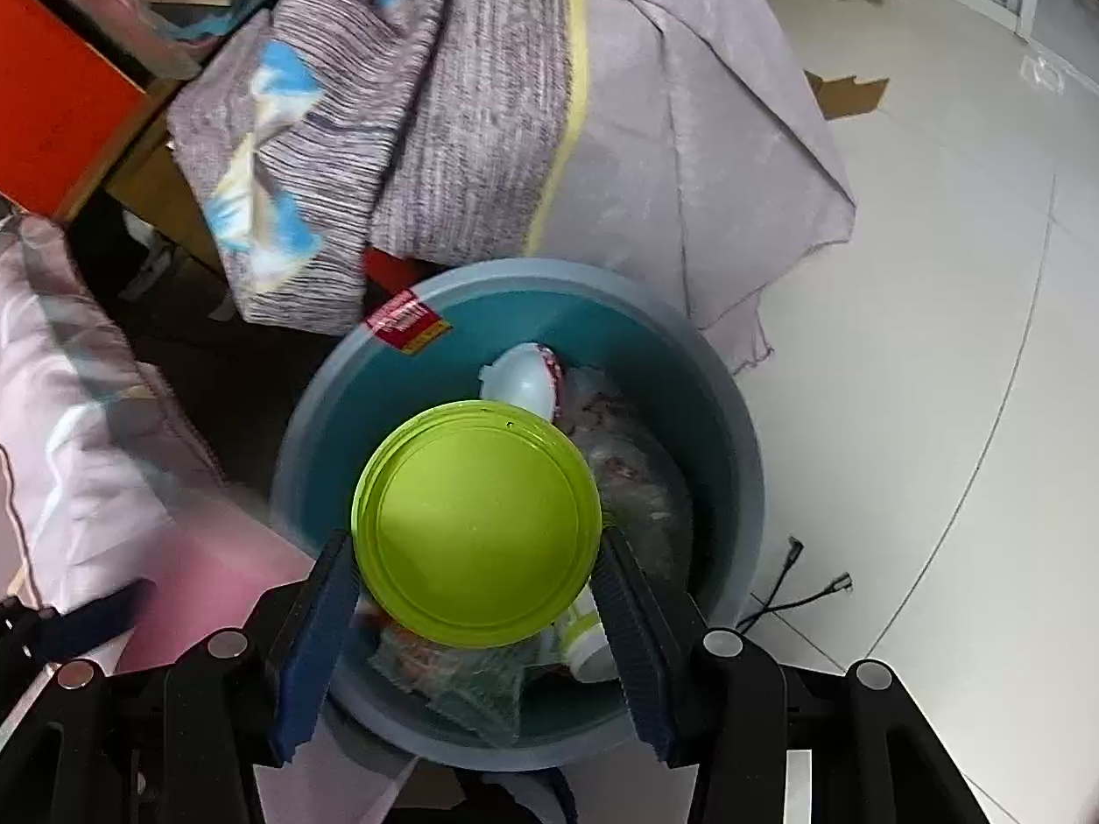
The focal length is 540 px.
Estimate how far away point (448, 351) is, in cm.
30.8
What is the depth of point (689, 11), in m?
0.256
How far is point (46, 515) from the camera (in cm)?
27.1
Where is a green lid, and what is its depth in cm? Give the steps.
Position in the image: (476, 509)
Endpoints: (352, 524), (601, 524)
Size in pixels = 601 − 352 = 249 px
Actual size ≈ 5.6 cm
Depth = focal length × actual size / size in pixels = 540 × 5.6 / 249 = 12.1 cm
